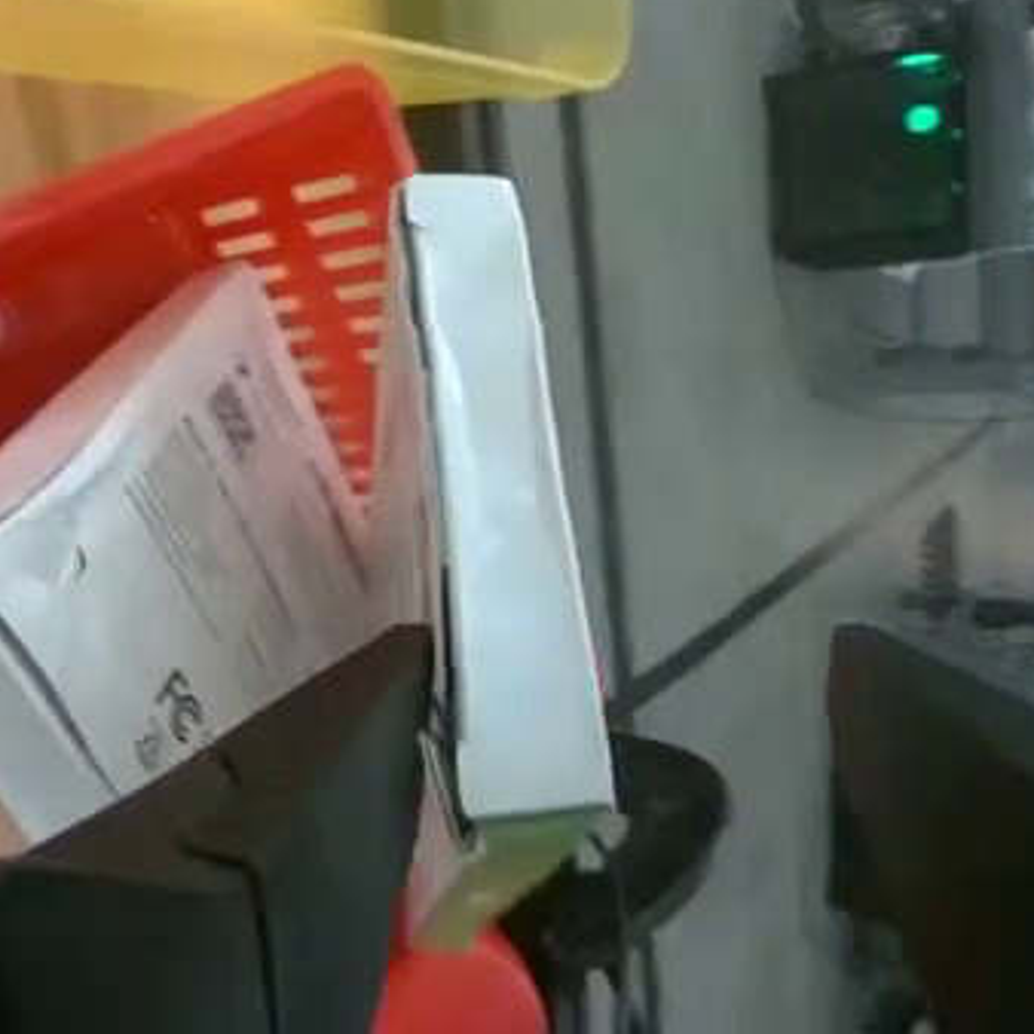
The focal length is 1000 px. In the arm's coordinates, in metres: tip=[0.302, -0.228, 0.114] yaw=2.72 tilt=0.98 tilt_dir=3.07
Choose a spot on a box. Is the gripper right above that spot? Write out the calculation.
Box: at (478, 573)
Going straight down, the gripper lands at: (12, 553)
Error right in the image: about -0.012 m, ignoring height (the point only appears right of the landing spot because of the viewpoint)
Error up in the image: about 0.010 m, ignoring height (the point only appears below the landing spot because of the viewpoint)
Image right, in the arm's axes = (cos(yaw), sin(yaw)) = (cos(2.72), sin(2.72)) = (-0.912, 0.409)
Image up, in the arm's axes = (-sin(yaw), cos(yaw)) = (-0.409, -0.912)
Move = error right * image right + error up * image up = -0.012 * (-0.912, 0.409) + 0.010 * (-0.409, -0.912) = (0.007, -0.014) m
Goal = tip + move = (0.302, -0.228) + (0.007, -0.014) = (0.309, -0.242) m
Distance to move = sqrt(0.007^2 + (-0.014)^2) = 0.016 m
Lined up (within 0.02 m)? 0.016 < 0.02, so yes
